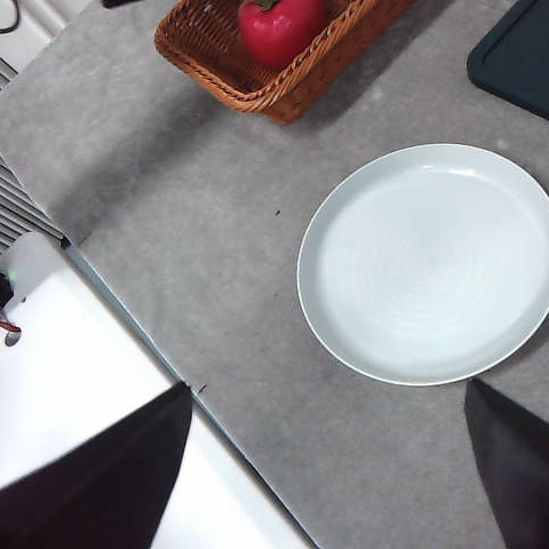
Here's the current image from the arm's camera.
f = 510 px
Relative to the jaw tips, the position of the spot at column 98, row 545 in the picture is lower.
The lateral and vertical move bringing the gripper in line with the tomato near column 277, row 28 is 4 cm left and 11 cm up.
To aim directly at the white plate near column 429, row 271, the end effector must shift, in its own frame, down.
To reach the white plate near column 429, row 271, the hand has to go right.
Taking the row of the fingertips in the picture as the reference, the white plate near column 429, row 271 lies above it.
